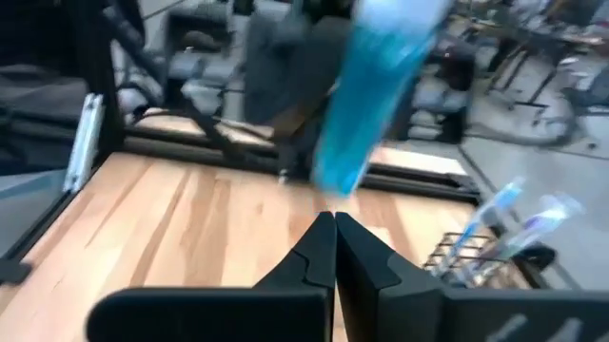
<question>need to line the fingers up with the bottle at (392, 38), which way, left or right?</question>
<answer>Right</answer>
